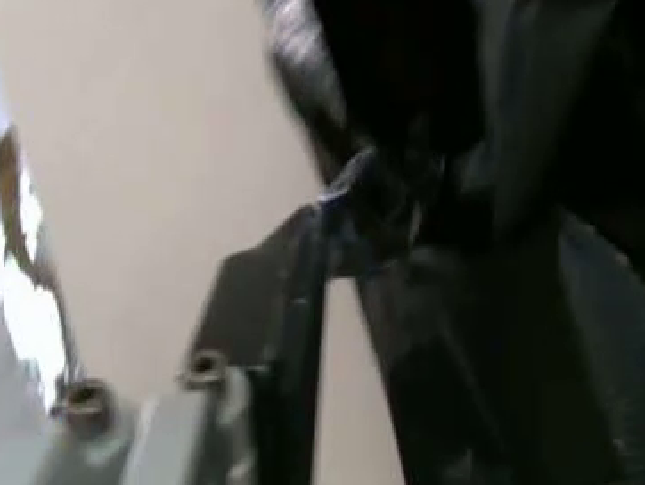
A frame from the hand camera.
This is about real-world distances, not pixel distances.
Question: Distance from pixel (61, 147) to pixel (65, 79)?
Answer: 5 cm.

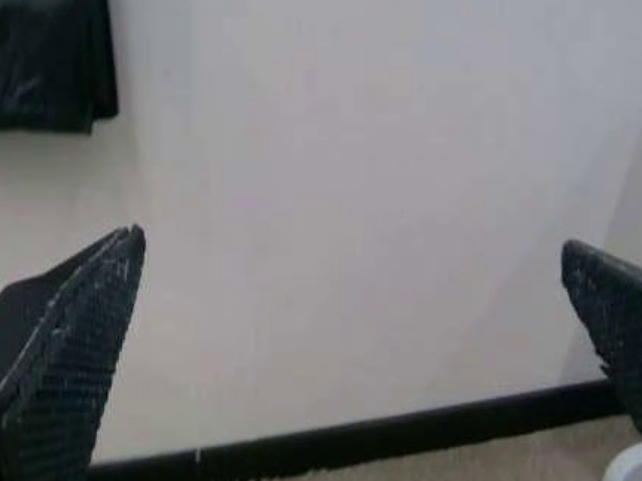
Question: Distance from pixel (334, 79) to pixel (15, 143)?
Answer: 39 cm.

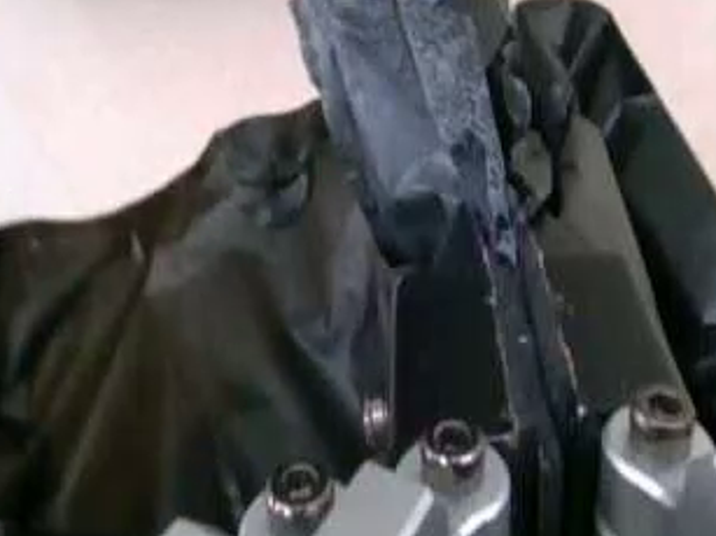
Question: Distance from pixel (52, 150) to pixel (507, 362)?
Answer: 38 cm.

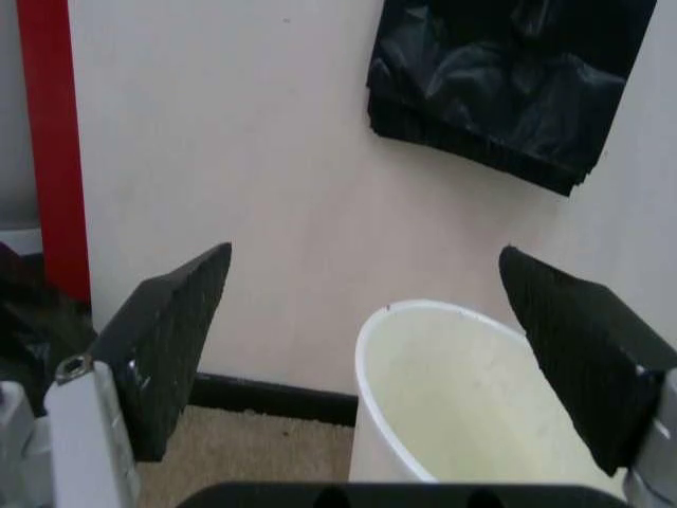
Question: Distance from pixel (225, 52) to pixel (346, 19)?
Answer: 17 cm.

